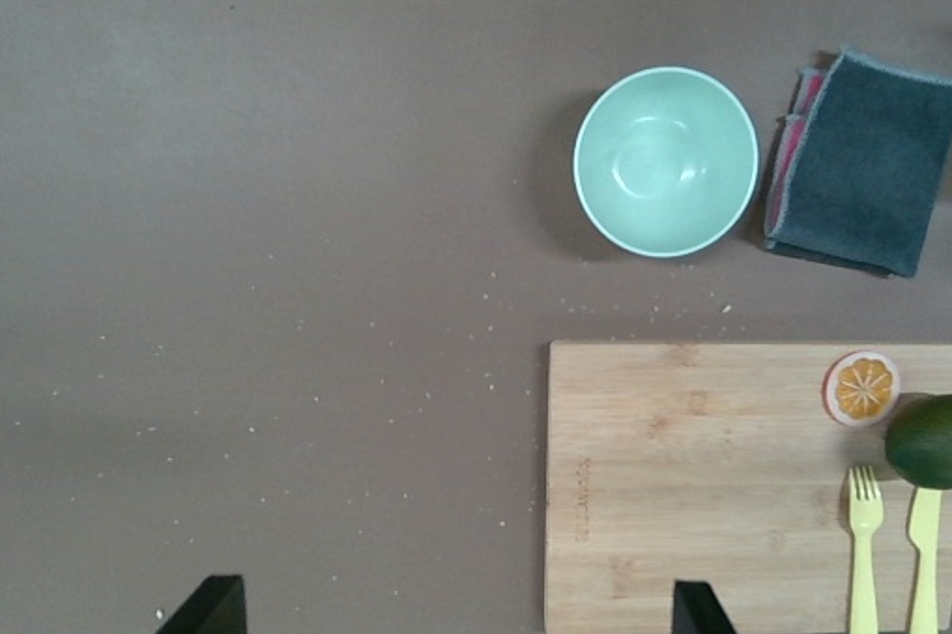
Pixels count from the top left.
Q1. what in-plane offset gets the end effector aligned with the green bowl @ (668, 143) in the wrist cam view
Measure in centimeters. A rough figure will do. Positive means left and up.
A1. -12, 15

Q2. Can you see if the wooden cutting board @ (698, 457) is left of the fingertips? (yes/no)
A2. no

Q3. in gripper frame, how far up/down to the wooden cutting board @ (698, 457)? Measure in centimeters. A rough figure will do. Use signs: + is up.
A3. -8

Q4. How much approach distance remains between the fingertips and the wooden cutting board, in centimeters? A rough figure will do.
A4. 37

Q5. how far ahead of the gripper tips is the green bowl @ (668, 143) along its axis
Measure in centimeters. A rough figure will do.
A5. 35

